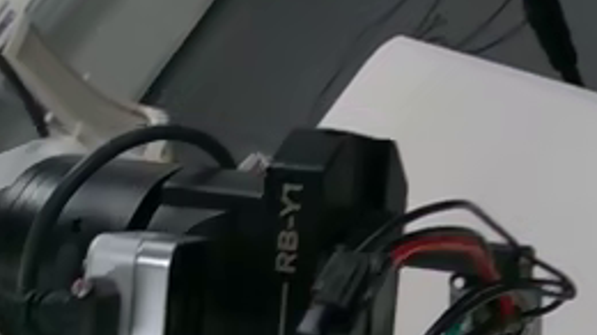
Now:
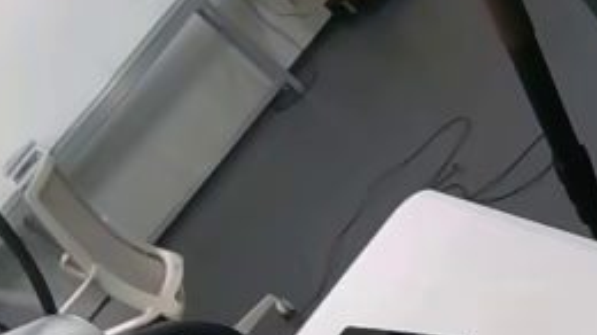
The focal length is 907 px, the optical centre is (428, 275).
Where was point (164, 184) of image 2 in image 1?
[144, 42]
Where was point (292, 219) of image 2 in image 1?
[275, 75]
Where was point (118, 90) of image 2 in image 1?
out of view
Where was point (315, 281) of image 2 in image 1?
hidden
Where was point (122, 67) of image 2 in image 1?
out of view
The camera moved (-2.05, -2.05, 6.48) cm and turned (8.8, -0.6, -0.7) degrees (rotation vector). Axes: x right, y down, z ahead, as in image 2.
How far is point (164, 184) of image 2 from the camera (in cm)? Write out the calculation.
In image 1: (144, 42)
Lens distortion: small
Corrected for the turn = (144, 42) rotated by (-8.8, 0.6, 0.7) degrees = (164, 183)
Disparity in y = 183 - 184 = -1 px, too small to triangulate
Estimated depth: about 482.4 cm
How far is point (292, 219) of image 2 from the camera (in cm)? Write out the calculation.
In image 1: (275, 75)
Lens distortion: small
Corrected for the turn = (275, 75) rotated by (-8.8, 0.6, 0.7) degrees = (290, 216)
Disparity in y = 216 - 219 = -3 px, too small to triangulate
Estimated depth: about 379.9 cm
